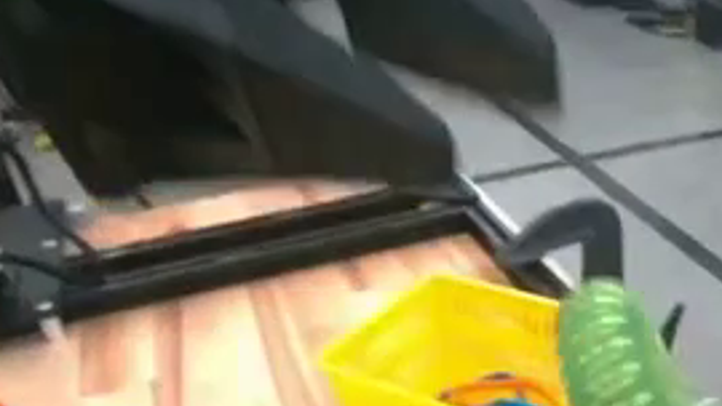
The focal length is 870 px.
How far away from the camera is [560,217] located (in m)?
0.613

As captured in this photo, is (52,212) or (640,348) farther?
(52,212)

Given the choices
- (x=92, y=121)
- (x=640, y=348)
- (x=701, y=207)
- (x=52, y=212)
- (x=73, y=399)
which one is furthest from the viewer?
(x=701, y=207)

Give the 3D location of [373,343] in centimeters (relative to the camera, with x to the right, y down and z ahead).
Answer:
(0.8, 7.8, 48.5)

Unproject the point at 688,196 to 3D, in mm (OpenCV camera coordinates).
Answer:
(1022, -29, 2600)

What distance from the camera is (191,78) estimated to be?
0.154 m

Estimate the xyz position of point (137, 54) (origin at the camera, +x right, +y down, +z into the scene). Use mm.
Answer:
(-35, -23, 154)

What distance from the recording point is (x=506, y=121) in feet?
11.200

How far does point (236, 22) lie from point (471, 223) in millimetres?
560

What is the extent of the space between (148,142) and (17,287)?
1.756ft

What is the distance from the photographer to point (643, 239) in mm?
2385

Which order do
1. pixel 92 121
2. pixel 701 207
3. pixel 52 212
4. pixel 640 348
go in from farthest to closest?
pixel 701 207 → pixel 52 212 → pixel 92 121 → pixel 640 348

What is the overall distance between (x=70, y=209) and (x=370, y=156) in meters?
0.703

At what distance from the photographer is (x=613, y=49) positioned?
13.619 feet

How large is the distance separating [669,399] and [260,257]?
591 mm

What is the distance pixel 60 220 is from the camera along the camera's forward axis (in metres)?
0.767

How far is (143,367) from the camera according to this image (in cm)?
58.6

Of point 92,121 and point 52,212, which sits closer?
point 92,121

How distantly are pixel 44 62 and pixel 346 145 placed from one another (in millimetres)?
53

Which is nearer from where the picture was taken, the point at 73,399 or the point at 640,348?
the point at 640,348

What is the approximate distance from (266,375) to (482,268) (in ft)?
0.592

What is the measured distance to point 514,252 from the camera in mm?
605

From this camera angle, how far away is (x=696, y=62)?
12.605 ft
